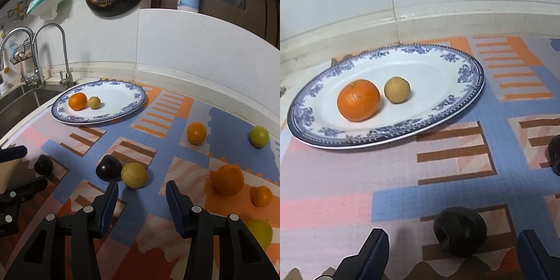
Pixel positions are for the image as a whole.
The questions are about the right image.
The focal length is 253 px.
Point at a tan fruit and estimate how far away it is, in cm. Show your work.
Position in the image: (396, 90)
Opposite edges: (386, 97), (409, 82)
Size in the image = sqrt((409 - 386)^2 + (97 - 82)^2) = 27 px
Actual size ≈ 2.5 cm
Distance = focal length * actual size / size in the image = 253 * 2.5 / 27 = 23.4 cm
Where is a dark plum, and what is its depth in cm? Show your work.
Position in the image: (459, 230)
Opposite edges: (449, 207), (473, 254)
Size in the image = sqrt((473 - 449)^2 + (254 - 207)^2) = 53 px
Actual size ≈ 2.7 cm
Distance = focal length * actual size / size in the image = 253 * 2.7 / 53 = 12.9 cm
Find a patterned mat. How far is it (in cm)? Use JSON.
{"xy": [324, 206], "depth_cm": 16.0}
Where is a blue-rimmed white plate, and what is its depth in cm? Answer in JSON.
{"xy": [467, 87], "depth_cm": 23.0}
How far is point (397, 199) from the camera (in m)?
0.161
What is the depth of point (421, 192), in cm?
16.4
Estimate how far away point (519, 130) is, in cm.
20.0
